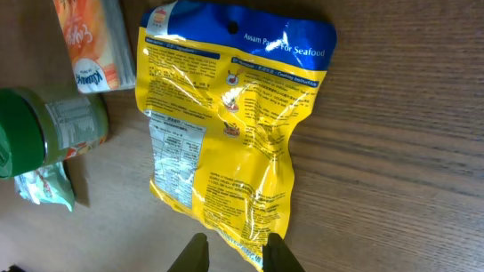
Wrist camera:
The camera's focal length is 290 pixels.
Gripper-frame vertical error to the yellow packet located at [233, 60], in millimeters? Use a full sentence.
The TCP, moving up or down in the tool frame to center on the yellow packet located at [233, 60], needs to go 46 millimeters up.
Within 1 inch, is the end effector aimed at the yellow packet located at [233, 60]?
no
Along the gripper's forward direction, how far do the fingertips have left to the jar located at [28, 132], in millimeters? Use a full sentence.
Along the tool axis, the jar located at [28, 132] sits beyond the tool tip by 115 millimeters.
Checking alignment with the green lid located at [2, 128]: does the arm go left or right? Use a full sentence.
Relative to my fingers, the green lid located at [2, 128] is on my left.
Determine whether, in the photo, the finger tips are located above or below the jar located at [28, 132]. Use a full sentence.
The finger tips appear below the jar located at [28, 132] in the photo.
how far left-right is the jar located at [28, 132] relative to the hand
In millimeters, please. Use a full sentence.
Measured sideways from the fingers, the position of the jar located at [28, 132] is 146 millimeters to the left.
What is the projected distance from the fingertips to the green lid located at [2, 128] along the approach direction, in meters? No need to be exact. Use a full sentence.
The axial distance from the jaws to the green lid located at [2, 128] is 0.11 meters.
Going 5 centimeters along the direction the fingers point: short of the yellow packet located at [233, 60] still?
yes
